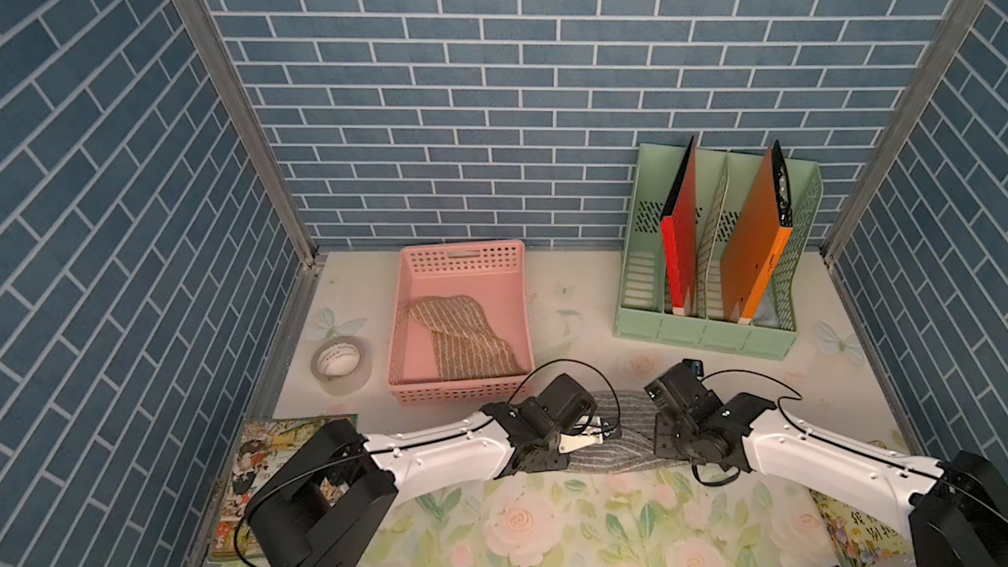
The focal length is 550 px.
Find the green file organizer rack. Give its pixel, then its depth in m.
(643, 312), 1.028 m
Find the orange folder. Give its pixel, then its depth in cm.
(758, 240), 84.8 cm
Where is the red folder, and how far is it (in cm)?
(681, 226), 88.9 cm
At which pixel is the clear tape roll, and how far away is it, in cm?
(341, 363), 103.7 cm
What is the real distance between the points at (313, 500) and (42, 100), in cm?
54.6
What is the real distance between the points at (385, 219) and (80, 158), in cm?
58.6
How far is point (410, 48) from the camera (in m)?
0.92
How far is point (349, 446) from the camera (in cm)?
47.9
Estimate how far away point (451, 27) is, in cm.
89.4
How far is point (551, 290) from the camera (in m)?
1.17
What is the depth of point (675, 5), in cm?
86.2
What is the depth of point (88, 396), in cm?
67.0
